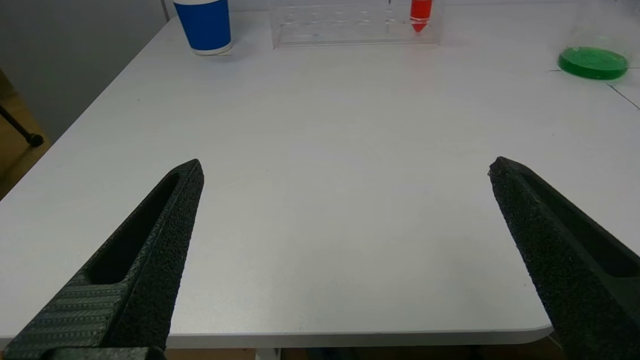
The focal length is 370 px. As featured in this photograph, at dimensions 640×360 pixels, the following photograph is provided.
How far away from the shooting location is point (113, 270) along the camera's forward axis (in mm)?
81

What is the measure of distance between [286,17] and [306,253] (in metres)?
0.427

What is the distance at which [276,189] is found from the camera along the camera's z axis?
1.001 ft

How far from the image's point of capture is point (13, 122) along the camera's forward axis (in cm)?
157.9

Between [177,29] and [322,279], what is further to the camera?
[177,29]

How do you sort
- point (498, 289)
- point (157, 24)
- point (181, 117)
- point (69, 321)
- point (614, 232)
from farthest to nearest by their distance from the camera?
1. point (157, 24)
2. point (181, 117)
3. point (614, 232)
4. point (498, 289)
5. point (69, 321)

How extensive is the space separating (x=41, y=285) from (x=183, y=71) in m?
0.314

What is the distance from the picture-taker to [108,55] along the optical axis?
793 mm

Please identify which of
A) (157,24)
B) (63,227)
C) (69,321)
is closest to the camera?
(69,321)

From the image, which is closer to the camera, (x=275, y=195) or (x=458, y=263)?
(x=458, y=263)

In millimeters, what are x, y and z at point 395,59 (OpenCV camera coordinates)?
(100, -158, 478)

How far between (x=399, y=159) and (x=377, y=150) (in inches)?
0.93

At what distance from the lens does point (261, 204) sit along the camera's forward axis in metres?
0.292

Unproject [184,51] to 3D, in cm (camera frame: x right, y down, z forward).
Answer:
(-19.6, -18.5, 52.6)

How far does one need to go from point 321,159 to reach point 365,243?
100 millimetres

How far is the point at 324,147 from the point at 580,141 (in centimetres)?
23.7

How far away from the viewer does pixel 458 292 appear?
0.229 meters

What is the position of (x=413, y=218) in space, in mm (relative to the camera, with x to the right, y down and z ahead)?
(70, 29, 274)

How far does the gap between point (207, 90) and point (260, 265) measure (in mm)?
263

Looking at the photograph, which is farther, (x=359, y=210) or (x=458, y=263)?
(x=359, y=210)

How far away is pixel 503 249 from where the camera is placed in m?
0.251

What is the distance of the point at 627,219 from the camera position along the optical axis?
264 mm

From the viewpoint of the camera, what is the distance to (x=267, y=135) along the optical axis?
0.363 metres
